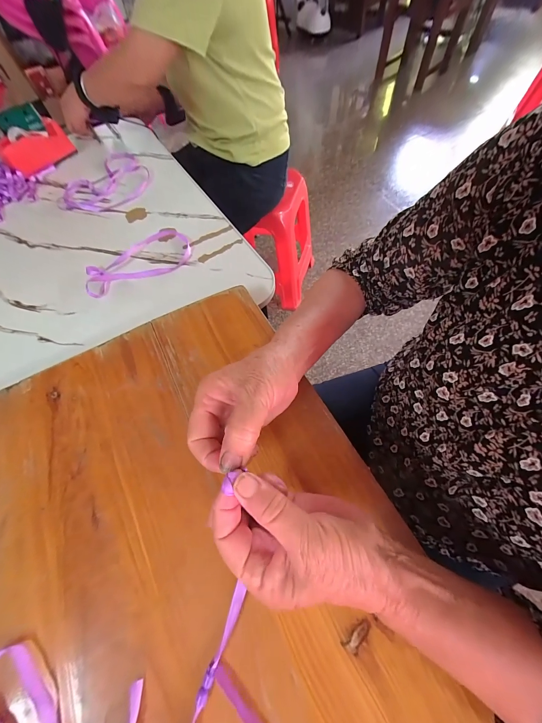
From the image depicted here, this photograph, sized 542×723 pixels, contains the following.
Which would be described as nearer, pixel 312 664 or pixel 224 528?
pixel 224 528

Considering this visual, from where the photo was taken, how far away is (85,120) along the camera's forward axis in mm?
728

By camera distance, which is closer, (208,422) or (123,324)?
(208,422)

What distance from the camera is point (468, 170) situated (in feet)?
0.727

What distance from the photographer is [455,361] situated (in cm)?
25.0

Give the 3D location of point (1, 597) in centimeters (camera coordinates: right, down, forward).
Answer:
(-24.3, 21.2, 24.5)

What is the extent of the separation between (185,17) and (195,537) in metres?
0.833

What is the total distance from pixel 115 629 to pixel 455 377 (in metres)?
0.368

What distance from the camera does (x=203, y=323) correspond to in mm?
373

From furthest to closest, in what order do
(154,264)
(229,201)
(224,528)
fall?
1. (229,201)
2. (154,264)
3. (224,528)

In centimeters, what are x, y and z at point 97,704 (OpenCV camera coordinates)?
(-13.4, 26.6, 21.1)

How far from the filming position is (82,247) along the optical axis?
1.763 feet

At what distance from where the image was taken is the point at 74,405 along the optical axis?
0.327 m

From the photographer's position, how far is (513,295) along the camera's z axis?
205mm

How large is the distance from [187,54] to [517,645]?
40.88 inches

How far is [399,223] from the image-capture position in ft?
0.945

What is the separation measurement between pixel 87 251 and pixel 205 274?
0.844 feet

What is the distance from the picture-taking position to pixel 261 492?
6.79 inches

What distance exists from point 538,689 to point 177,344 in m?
0.408

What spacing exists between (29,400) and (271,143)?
86.1 cm

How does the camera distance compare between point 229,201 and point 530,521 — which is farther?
point 229,201

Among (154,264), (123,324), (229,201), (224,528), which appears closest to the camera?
(224,528)

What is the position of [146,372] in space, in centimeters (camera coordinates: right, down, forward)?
(-15.8, 1.4, 34.3)
